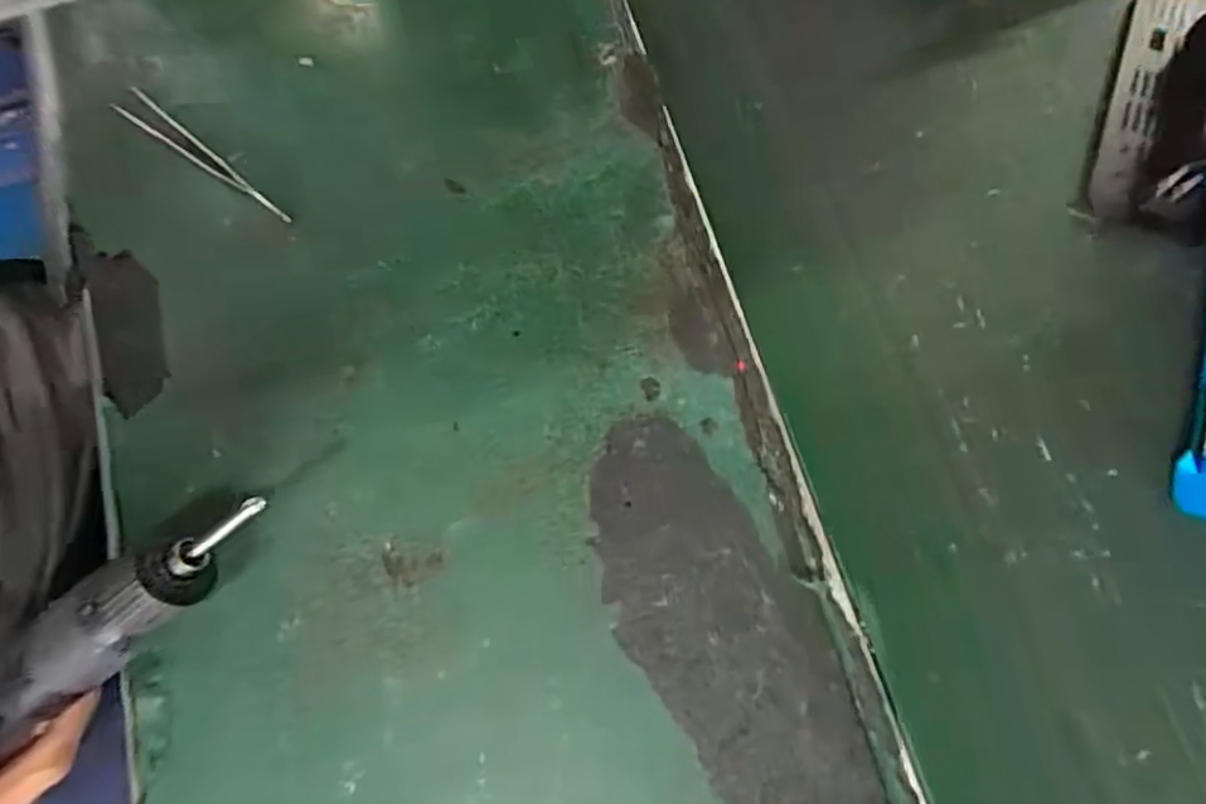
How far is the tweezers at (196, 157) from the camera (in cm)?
36.6
